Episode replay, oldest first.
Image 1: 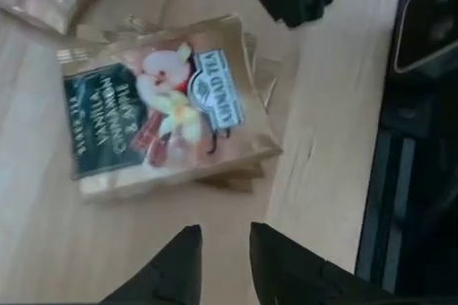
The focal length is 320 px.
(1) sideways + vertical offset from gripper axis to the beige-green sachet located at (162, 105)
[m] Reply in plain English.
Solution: The gripper is lined up with the beige-green sachet located at (162, 105) once it moves 0.022m to the left and 0.040m up.
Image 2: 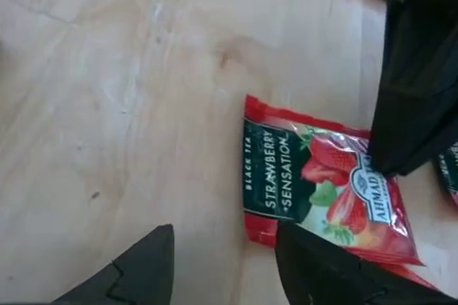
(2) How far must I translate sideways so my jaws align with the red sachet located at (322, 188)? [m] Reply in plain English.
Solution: Taken left-right from the claw, the red sachet located at (322, 188) is located 0.044m to the right.
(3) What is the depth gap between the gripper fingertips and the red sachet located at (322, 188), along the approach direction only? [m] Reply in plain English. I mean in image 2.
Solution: Along where the gripper points, the separation between its tips and the red sachet located at (322, 188) is 0.025m.
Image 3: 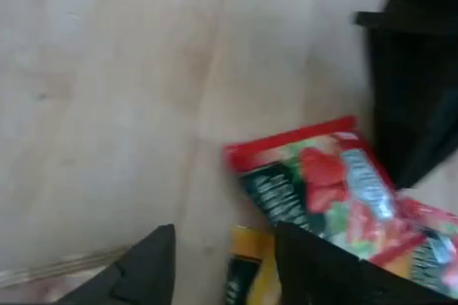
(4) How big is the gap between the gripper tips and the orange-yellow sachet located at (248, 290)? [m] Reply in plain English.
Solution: From the end effector fingertips to the orange-yellow sachet located at (248, 290) it is 0.024m.
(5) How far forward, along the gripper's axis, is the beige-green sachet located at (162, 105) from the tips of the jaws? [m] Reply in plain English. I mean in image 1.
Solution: Looking down the gripper's axis, the fingertips are behind the beige-green sachet located at (162, 105) by 0.026m.
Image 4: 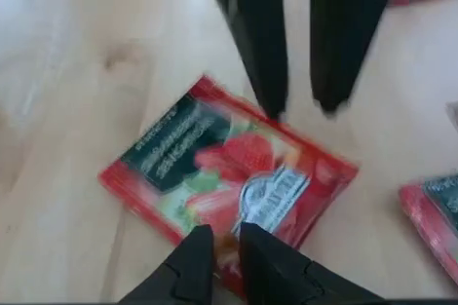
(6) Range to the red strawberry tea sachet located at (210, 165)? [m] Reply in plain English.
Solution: The camera sees the red strawberry tea sachet located at (210, 165) at a depth of 0.114m.
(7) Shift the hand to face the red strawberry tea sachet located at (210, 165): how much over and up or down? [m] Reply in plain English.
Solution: For the TCP to aim directly at the red strawberry tea sachet located at (210, 165), the required in-plane correction is 0.004m to the left and 0.020m up.
